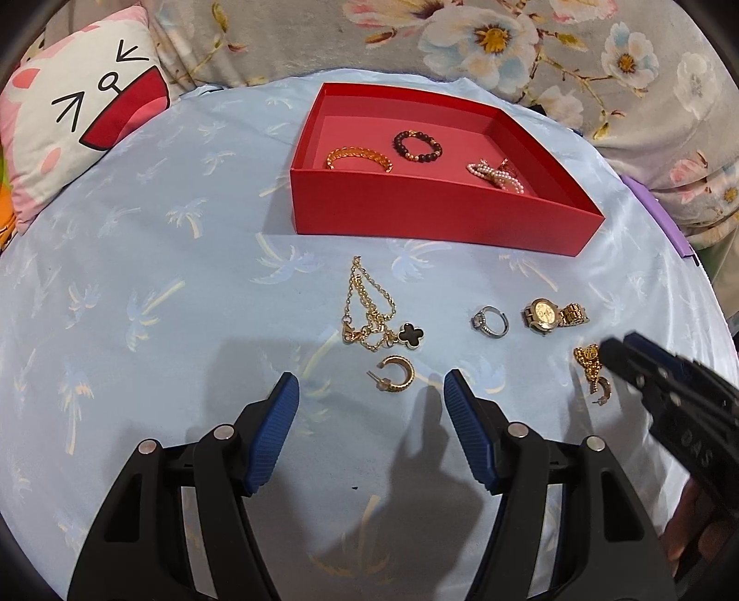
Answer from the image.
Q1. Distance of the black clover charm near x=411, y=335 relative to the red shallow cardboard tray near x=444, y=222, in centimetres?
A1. 8.0 cm

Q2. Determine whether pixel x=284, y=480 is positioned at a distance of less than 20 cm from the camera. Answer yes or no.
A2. Yes.

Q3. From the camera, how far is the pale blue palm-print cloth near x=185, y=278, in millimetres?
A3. Maybe 150 mm.

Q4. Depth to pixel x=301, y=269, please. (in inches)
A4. Around 6.4 in.

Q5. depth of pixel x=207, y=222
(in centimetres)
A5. 18.0 cm from the camera.

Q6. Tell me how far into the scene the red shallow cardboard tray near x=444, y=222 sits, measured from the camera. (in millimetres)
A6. I'd estimate 176 mm.

